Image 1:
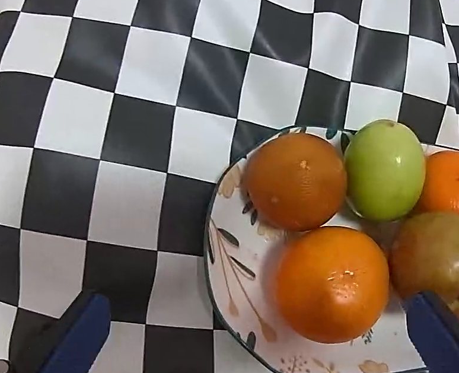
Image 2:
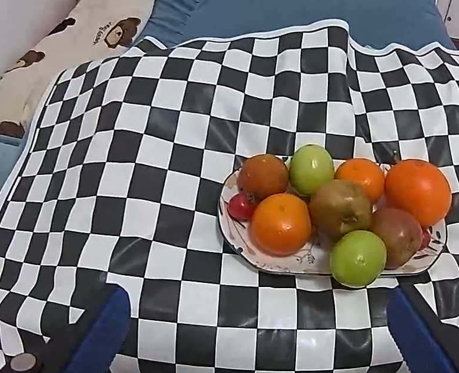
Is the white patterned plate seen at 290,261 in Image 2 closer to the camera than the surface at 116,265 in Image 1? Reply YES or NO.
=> NO
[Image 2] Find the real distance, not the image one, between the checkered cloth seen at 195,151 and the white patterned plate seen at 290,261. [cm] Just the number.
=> 17.9
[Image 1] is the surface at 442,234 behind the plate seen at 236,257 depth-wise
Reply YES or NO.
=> NO
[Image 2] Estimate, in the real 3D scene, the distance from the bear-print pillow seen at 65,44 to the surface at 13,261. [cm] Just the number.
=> 99.4
